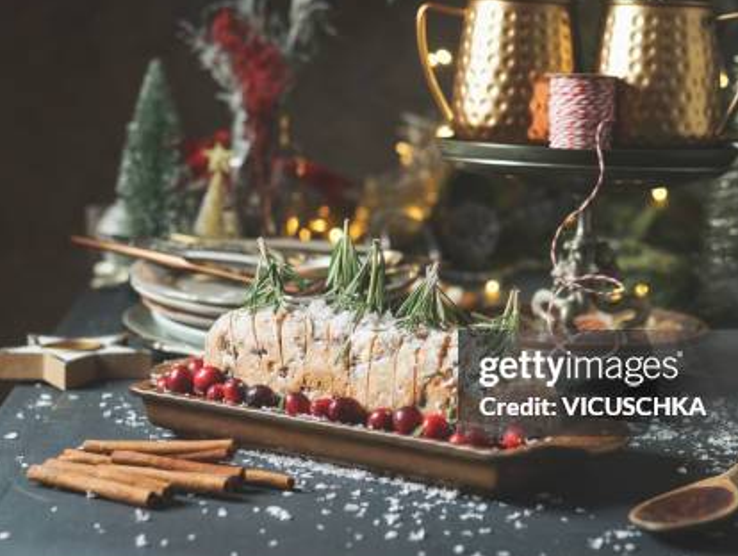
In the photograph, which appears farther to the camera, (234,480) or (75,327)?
(75,327)

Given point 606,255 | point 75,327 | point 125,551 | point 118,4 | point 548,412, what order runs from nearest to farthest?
point 125,551
point 548,412
point 606,255
point 75,327
point 118,4

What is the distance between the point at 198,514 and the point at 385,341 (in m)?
0.22

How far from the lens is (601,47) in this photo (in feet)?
4.27

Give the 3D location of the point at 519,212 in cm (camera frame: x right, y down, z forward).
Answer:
(22, -10, 209)

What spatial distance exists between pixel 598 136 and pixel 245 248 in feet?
1.90

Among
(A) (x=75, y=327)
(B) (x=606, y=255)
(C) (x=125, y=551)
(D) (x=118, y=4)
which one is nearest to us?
(C) (x=125, y=551)

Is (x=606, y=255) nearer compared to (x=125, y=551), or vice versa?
(x=125, y=551)

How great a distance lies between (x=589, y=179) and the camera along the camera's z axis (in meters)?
1.26

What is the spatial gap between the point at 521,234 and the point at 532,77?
0.80 metres

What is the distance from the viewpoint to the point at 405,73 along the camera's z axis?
8.10 feet

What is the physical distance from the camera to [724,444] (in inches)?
48.4

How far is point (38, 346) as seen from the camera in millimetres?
1464

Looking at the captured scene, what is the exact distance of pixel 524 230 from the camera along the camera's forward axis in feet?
6.82

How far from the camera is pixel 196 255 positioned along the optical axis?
63.6 inches

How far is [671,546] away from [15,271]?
1.80 metres

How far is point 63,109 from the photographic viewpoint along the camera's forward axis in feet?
8.18

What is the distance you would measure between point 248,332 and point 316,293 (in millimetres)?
249

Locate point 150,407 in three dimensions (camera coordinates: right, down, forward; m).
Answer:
(-0.19, 0.11, 1.22)

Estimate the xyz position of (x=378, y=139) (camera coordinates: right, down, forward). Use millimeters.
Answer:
(17, -244, 2489)

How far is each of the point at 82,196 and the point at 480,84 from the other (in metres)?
1.36

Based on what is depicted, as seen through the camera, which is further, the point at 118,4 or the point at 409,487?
the point at 118,4

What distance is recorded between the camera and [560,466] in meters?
1.08
